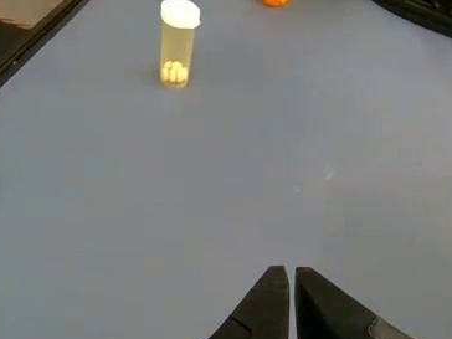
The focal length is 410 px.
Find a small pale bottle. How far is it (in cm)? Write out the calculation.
Position in the image: (173, 22)
Edges: (162, 43), (193, 43)
Span in pixels = 193 - 162 = 31 px
Physical span ≈ 2.2 cm
Distance from the camera = focal length × physical span / span in pixels = 410 × 2.2 / 31 = 29.1 cm
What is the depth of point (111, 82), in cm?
31.2
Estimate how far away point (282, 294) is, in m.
0.087
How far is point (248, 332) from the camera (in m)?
0.070
